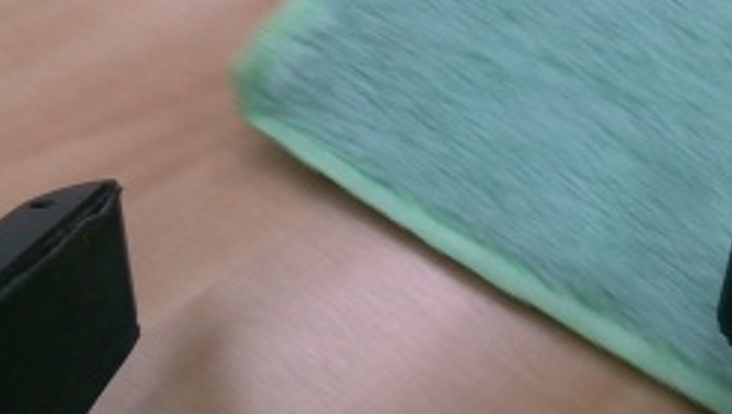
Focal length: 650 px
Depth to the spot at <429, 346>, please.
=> 11.1 cm.
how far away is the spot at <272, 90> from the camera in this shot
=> 13.4 cm.
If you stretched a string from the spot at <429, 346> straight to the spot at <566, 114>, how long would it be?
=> It comes to 5.5 cm.
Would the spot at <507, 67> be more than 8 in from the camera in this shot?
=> No
